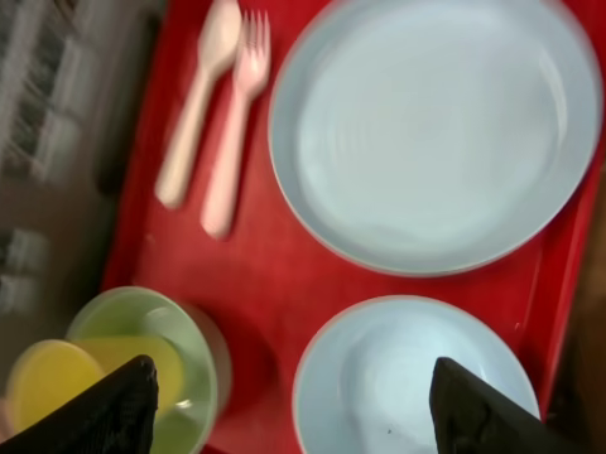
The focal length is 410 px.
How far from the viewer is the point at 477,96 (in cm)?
25.0

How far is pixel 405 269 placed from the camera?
0.793ft

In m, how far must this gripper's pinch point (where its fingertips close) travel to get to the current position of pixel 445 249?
0.174

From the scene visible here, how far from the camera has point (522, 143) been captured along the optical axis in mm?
240

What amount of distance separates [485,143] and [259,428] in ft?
0.773

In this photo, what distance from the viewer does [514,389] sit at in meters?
0.203

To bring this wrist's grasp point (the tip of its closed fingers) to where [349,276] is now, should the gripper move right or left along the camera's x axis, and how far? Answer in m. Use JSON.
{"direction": "right", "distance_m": 0.032}

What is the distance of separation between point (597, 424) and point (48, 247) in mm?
358

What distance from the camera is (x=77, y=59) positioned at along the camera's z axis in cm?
26.8

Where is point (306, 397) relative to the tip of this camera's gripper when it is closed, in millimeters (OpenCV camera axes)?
(4, 60, 132)

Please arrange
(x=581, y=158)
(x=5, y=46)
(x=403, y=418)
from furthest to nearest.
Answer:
(x=5, y=46)
(x=403, y=418)
(x=581, y=158)

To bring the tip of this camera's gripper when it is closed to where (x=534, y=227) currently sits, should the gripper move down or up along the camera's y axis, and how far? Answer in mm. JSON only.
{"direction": "up", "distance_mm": 34}

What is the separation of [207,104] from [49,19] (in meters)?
0.109

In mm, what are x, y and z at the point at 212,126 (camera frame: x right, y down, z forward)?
(-68, -76, 307)

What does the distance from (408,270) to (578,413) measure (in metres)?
0.119

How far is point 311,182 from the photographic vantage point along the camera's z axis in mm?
276

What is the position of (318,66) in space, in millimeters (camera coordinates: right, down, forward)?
(11, -109, 277)

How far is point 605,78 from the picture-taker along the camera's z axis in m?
0.222

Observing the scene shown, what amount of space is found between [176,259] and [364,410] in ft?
0.557

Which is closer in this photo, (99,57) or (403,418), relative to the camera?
(403,418)

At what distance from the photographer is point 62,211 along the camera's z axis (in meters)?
0.287

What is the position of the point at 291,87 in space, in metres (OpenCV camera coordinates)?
(-0.008, -0.094, 0.275)

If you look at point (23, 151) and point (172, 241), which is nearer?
point (23, 151)

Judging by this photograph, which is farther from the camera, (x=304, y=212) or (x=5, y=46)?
(x=5, y=46)

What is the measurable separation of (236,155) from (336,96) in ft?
0.264

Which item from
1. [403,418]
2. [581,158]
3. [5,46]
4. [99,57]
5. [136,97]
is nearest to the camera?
[581,158]

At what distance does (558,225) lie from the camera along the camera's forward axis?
22.9cm
